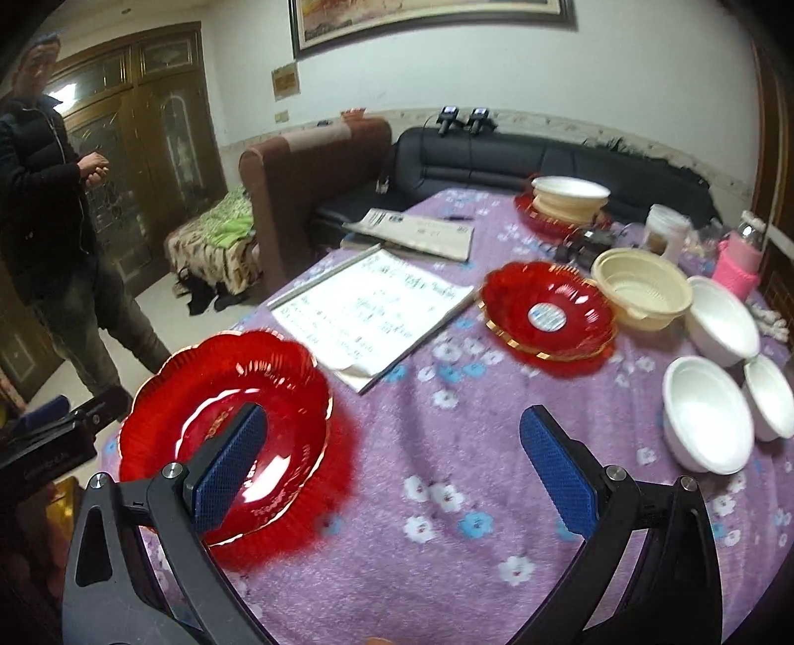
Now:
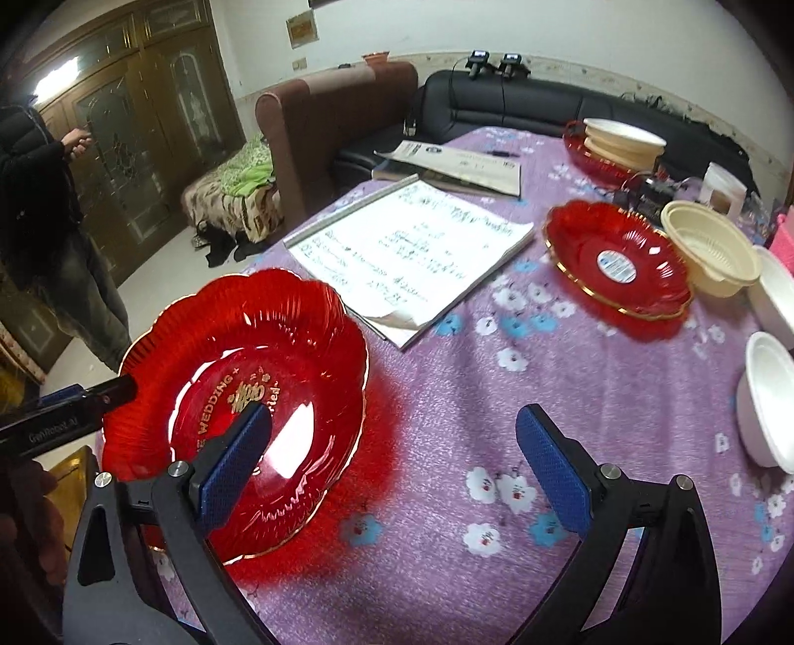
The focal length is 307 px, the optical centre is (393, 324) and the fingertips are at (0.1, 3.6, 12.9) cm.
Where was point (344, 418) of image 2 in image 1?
[314, 442]
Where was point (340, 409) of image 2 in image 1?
[311, 436]
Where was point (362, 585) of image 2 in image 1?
[329, 565]
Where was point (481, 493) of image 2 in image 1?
[416, 495]
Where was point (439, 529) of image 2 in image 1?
[386, 521]
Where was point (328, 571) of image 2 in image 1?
[304, 555]
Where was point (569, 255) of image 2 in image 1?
[502, 311]
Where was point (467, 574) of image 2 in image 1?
[409, 557]
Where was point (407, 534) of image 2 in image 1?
[362, 526]
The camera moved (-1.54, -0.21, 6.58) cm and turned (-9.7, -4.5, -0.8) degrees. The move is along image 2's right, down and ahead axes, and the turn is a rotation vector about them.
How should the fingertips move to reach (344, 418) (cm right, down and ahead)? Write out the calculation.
In image 1: (314, 442)
Lens distortion: too large to triangulate
Estimated depth ~ 16.3 cm
Right of the camera ~ -2.7 cm
Down from the camera ~ 5.2 cm
From the fingertips = (right, down, depth) - fingertips = (-2.7, 5.2, 16.3) - (0.1, 3.6, 12.9) = (-2.8, 1.6, 3.4) cm
Is that point where the fingertips would close? no
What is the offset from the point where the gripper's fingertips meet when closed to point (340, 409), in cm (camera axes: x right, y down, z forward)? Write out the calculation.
In image 1: (311, 436)
Lens distortion: too large to triangulate
Estimated depth ~ 17.0 cm
Right of the camera ~ -3.1 cm
Down from the camera ~ 4.9 cm
From the fingertips = (right, down, depth) - fingertips = (-3.1, 4.9, 17.0) - (0.1, 3.6, 12.9) = (-3.2, 1.3, 4.1) cm
Is that point where the fingertips would close? no
